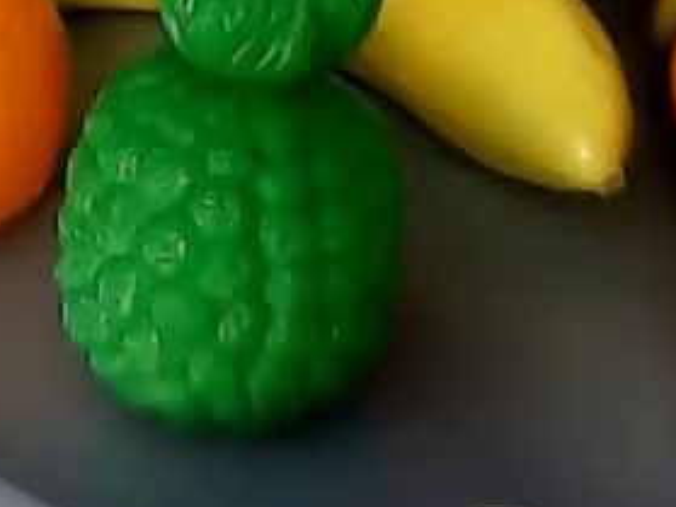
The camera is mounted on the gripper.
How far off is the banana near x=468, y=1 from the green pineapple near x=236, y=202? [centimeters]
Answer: I'd say 8.6 cm.
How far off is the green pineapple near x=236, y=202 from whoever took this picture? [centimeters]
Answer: It's roughly 17.2 cm from the lens.
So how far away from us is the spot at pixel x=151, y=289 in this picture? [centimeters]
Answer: Estimated at 17.6 cm.
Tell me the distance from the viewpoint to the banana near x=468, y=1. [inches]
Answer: Its depth is about 9.7 in.
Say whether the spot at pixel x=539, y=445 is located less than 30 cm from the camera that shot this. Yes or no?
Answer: Yes
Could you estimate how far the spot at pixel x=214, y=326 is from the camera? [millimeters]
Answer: Estimated at 177 mm.
